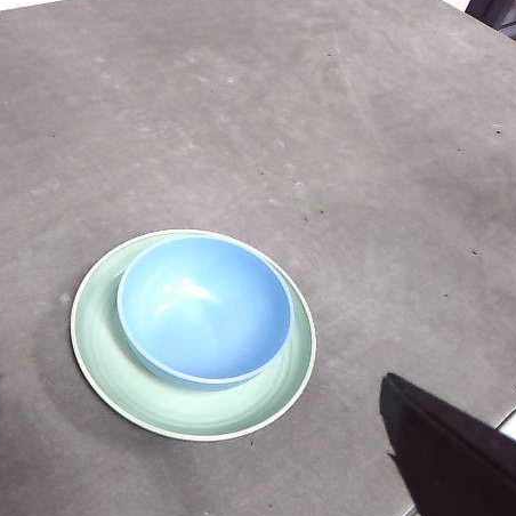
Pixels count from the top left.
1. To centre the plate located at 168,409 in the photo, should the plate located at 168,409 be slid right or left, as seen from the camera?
right
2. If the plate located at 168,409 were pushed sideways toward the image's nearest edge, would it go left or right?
left
